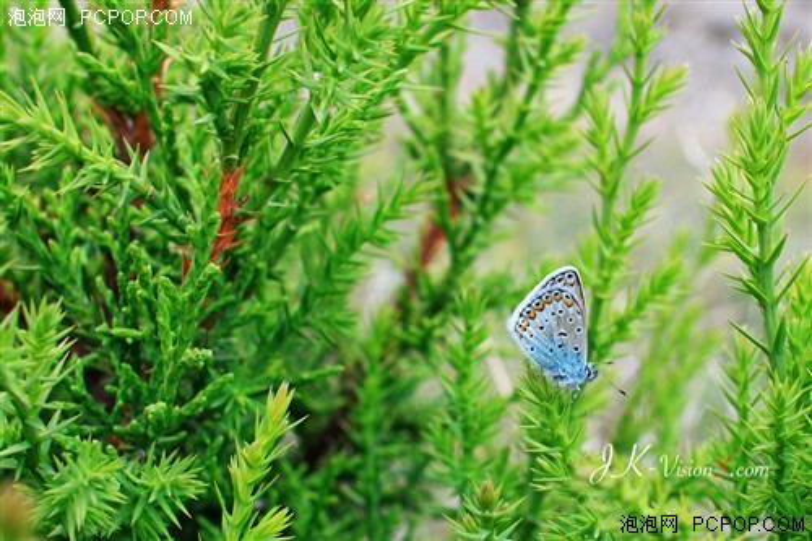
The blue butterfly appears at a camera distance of 0.183 meters.
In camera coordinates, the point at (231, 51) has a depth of 0.158 meters.
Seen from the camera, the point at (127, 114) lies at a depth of 0.193 meters.
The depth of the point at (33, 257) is 0.181 meters.
